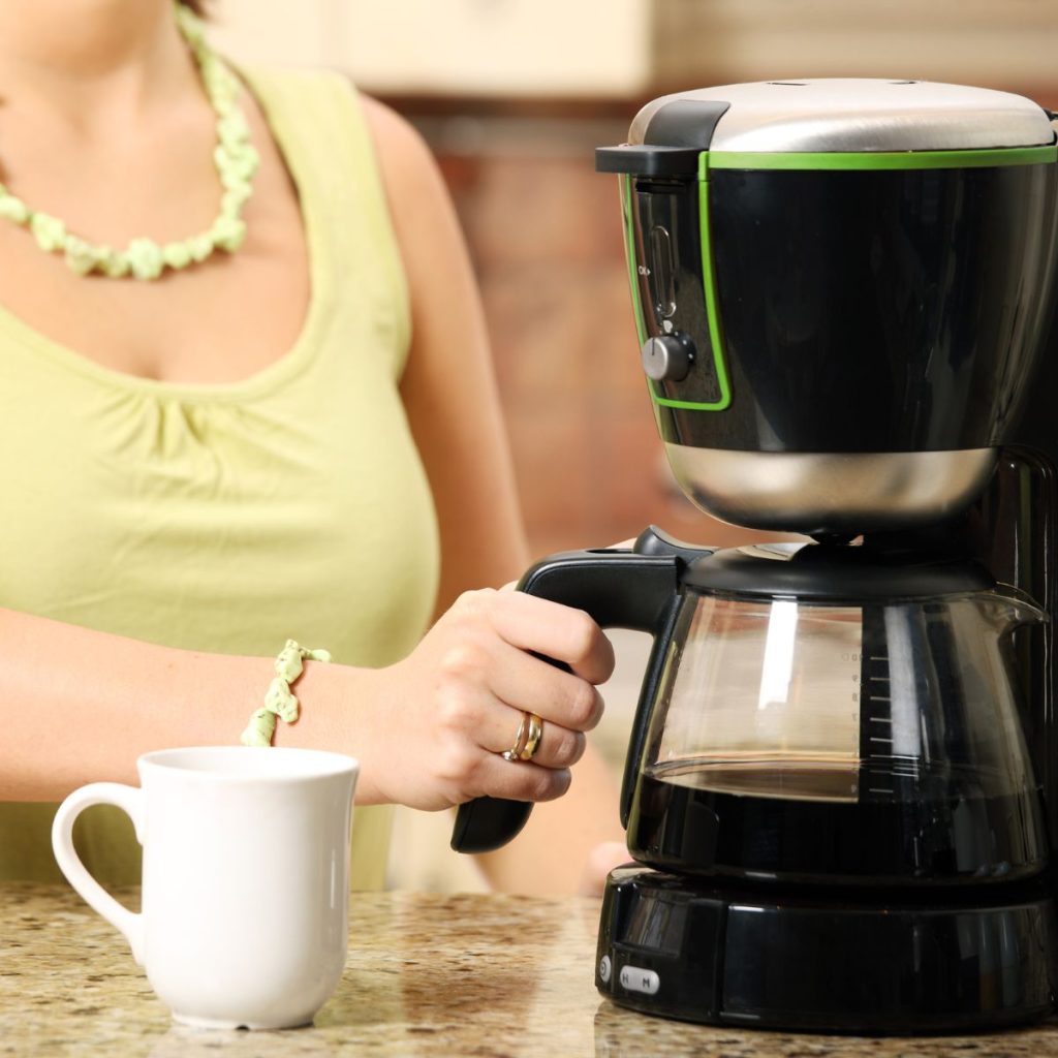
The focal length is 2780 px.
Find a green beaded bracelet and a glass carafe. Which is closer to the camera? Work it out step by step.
Green beaded bracelet: pixel (279, 694), depth ≈ 111.6 cm
Glass carafe: pixel (841, 742), depth ≈ 97.8 cm
Compare the depths: 97.8 < 111.6
Closer: glass carafe
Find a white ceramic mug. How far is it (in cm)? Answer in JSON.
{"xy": [231, 879], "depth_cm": 92.8}
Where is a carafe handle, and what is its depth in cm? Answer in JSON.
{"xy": [611, 607], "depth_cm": 101.6}
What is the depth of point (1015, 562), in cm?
101.7
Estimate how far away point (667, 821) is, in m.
0.986
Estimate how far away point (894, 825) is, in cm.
95.2
